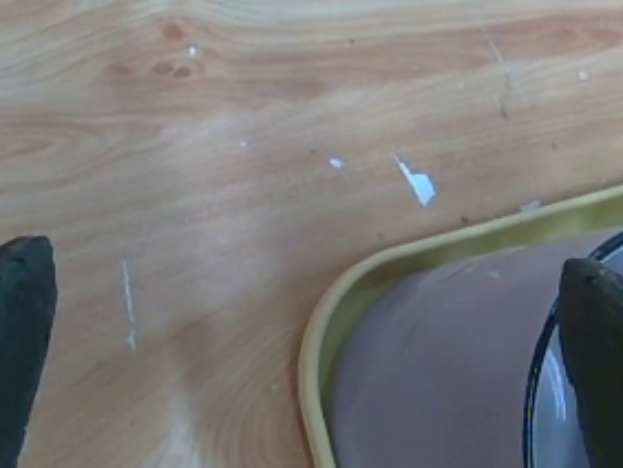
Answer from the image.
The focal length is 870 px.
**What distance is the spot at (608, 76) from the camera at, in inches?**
11.7 inches

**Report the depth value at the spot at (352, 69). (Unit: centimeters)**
25.2 centimeters

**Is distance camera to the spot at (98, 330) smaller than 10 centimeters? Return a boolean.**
false

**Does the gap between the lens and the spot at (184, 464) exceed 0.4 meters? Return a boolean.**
false

